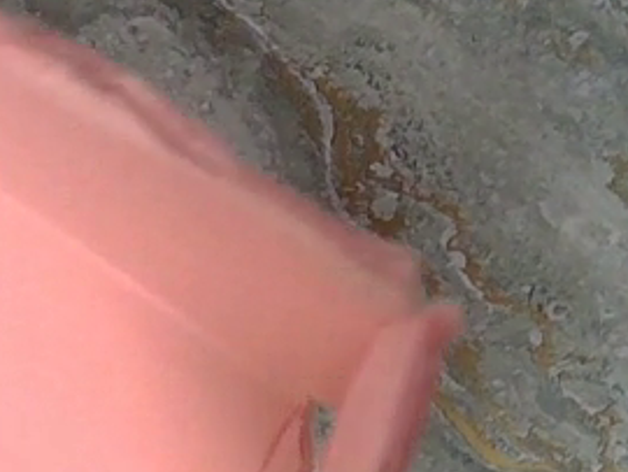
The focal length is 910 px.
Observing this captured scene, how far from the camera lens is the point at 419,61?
6.83 inches

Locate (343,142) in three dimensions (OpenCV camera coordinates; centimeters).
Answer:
(0.5, -1.8, 17.9)

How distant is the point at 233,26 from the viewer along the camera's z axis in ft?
0.60

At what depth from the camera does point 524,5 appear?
6.60 inches

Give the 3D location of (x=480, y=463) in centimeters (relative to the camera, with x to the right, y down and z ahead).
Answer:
(3.2, 4.4, 17.9)

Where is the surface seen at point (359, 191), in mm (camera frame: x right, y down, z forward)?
(9, -9, 179)

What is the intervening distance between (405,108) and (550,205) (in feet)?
0.11

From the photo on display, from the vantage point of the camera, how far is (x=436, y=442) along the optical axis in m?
0.18

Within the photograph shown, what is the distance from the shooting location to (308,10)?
0.583 ft

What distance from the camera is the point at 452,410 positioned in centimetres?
17.9

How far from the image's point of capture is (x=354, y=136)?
0.18 metres

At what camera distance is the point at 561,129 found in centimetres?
16.9

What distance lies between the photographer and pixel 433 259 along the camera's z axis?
0.18 meters
